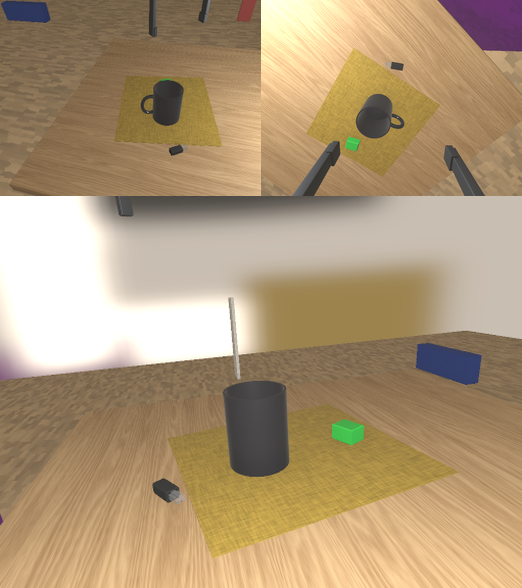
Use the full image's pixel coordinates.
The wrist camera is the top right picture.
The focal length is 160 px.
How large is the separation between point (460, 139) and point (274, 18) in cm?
60.9

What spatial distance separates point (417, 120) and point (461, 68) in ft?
0.61

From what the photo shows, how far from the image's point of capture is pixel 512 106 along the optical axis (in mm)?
455

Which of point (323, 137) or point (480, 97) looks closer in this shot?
point (480, 97)

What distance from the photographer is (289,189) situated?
22.78 inches

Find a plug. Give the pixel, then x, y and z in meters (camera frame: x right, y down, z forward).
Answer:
[394, 65], at (0.009, -0.083, 0.422)

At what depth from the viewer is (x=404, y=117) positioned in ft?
1.56

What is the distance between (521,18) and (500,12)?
0.09 metres

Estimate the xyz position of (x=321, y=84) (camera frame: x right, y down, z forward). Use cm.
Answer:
(-19.8, -3.7, 46.0)

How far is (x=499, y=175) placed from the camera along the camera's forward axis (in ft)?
4.68

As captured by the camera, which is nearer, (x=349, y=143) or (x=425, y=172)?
(x=349, y=143)

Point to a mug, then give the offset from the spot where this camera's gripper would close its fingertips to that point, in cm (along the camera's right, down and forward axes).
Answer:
[376, 117], offset (-4.4, 1.0, 32.7)

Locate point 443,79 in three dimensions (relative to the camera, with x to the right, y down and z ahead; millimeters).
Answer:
(141, -49, 441)

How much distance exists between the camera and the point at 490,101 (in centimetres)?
45.3

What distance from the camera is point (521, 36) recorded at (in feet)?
2.10

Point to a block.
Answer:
(352, 143)

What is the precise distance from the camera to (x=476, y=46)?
1.356ft

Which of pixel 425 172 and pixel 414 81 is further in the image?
pixel 425 172

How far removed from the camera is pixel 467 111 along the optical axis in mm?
464

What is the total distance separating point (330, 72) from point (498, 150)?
148.8 centimetres
